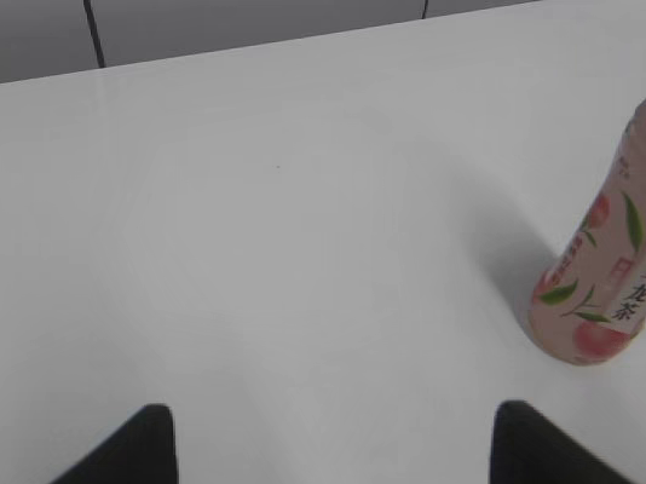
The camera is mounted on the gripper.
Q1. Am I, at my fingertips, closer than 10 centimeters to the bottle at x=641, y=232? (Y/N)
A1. N.

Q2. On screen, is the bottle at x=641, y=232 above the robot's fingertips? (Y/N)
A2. Y.

